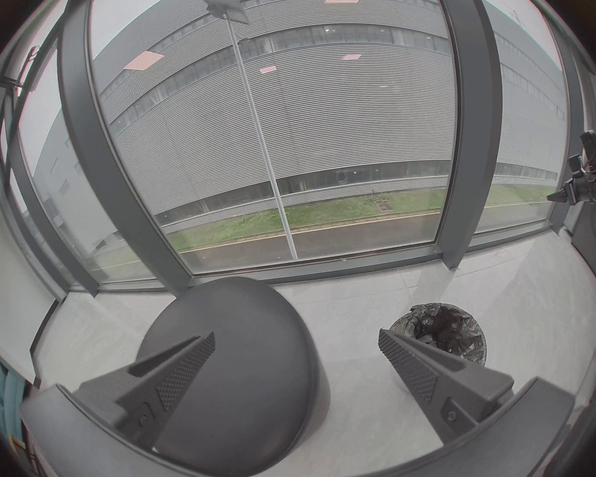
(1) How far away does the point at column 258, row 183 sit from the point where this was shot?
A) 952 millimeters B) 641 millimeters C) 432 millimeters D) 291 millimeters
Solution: B
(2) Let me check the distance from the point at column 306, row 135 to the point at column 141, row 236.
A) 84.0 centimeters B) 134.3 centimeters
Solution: A
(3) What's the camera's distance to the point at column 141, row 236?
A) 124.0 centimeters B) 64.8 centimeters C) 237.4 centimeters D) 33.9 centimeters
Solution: B
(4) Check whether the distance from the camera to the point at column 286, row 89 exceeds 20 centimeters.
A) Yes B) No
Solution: A
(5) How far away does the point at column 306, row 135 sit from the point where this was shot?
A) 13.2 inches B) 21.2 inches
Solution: B
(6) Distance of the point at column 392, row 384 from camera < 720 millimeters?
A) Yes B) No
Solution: A
